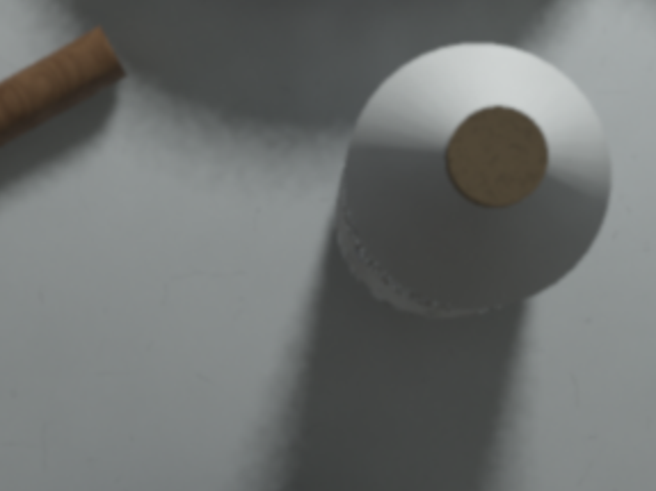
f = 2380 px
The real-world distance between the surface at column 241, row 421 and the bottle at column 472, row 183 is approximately 330 mm.
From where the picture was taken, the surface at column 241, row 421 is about 1021 mm away.
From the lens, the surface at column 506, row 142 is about 715 mm away.
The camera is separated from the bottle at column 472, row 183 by 715 mm.
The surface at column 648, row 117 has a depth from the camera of 1029 mm.
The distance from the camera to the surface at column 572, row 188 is 764 mm.
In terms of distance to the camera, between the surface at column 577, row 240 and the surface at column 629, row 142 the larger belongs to the surface at column 629, row 142.
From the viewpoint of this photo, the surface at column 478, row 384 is 1023 mm away.
